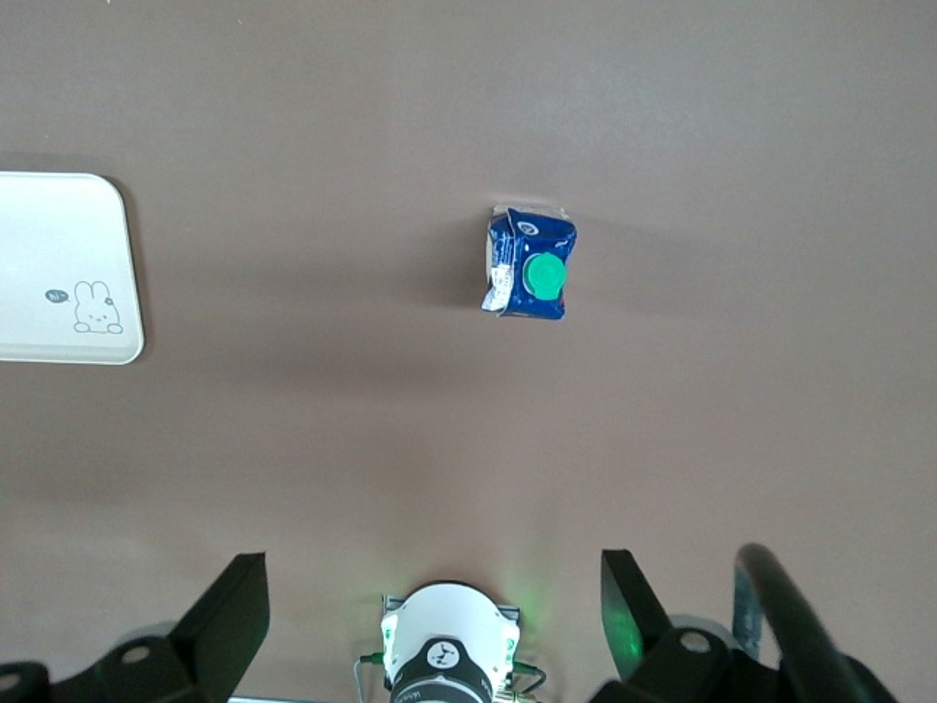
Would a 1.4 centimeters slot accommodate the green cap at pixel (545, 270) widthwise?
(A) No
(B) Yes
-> A
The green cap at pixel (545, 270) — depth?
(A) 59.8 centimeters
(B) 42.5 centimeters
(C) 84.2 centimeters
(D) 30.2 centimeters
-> B
